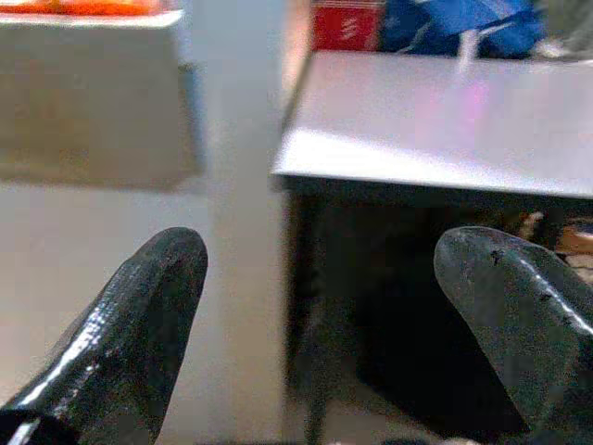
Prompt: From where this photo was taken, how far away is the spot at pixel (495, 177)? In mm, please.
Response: around 313 millimetres

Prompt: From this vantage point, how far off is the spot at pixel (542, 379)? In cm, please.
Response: around 6.7 centimetres

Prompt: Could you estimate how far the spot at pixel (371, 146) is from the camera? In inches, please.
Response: around 14.6 inches

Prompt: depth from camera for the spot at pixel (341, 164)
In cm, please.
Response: around 33.8 centimetres

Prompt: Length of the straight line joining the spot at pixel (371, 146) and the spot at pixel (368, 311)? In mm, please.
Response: around 625 millimetres

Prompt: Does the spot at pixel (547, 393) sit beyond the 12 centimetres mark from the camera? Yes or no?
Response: no

